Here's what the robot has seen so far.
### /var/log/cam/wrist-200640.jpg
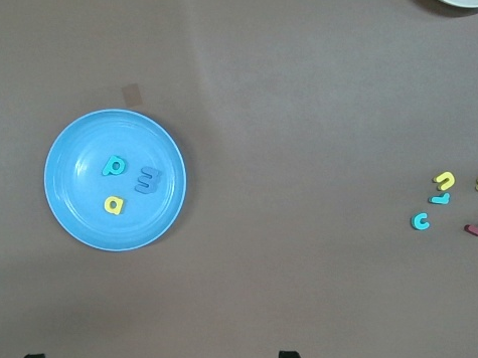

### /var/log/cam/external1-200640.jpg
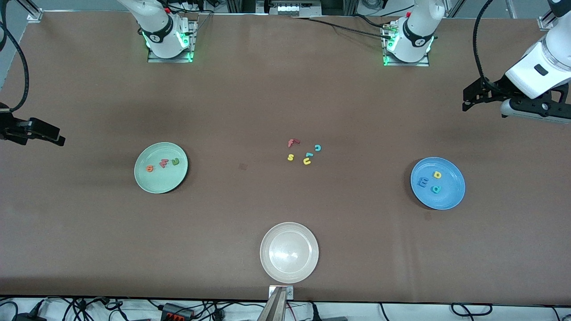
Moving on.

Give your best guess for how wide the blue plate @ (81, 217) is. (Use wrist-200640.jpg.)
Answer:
Around 19.9cm across.
